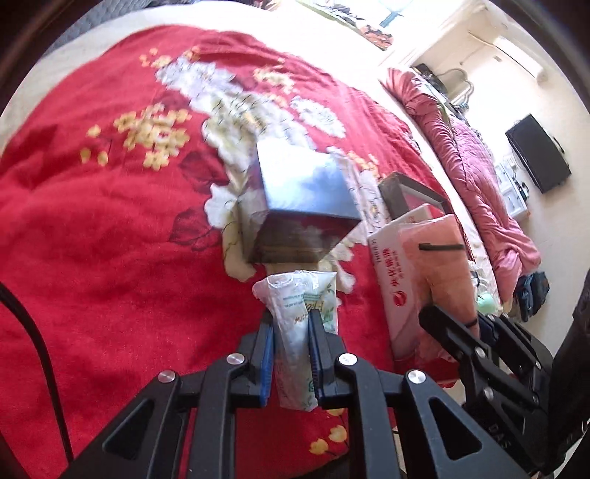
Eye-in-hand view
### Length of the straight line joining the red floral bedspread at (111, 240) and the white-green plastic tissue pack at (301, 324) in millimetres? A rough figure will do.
Approx. 143 millimetres

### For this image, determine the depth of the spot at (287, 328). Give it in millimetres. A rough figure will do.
Approx. 105 millimetres

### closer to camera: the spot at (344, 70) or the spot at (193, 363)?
The spot at (193, 363)

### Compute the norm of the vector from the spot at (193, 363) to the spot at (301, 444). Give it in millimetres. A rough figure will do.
Approx. 104 millimetres

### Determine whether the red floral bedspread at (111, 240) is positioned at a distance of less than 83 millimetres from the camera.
No

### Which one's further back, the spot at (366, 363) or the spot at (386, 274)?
The spot at (386, 274)

